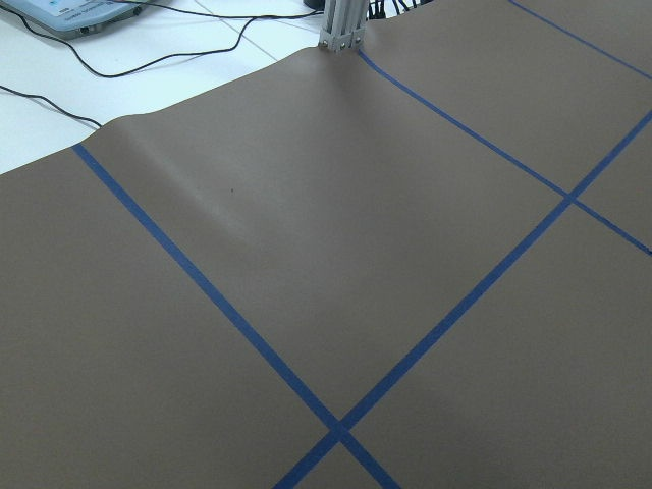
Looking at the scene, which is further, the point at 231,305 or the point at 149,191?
the point at 149,191

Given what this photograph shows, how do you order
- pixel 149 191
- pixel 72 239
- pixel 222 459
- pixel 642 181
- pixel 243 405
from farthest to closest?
1. pixel 642 181
2. pixel 149 191
3. pixel 72 239
4. pixel 243 405
5. pixel 222 459

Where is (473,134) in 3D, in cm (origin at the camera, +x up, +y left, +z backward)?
(14.5, -19.1, -61.5)

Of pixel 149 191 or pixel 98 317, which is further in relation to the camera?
pixel 149 191

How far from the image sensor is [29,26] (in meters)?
0.795

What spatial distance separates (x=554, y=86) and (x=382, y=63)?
26.9 centimetres

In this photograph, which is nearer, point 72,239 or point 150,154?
point 72,239

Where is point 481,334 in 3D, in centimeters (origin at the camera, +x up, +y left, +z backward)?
(-8.1, -14.3, -43.5)

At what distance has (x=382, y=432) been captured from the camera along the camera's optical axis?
14.50 inches

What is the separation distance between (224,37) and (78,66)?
255 millimetres

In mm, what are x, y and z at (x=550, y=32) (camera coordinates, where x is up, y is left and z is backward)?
(376, -394, -827)

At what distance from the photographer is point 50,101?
0.695 meters

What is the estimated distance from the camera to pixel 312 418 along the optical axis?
36.7 centimetres

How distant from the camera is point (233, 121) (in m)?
0.560

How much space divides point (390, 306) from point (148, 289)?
21.7 cm

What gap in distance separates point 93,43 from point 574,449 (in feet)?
2.897

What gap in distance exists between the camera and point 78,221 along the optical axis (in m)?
0.445

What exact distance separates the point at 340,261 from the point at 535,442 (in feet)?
0.742

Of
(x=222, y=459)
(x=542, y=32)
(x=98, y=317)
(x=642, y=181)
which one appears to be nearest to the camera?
(x=222, y=459)

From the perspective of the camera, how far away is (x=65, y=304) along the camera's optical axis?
1.291 feet

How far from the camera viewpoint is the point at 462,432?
377 millimetres

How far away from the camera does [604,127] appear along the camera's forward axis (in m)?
0.669

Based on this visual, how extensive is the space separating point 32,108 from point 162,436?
1.863 ft
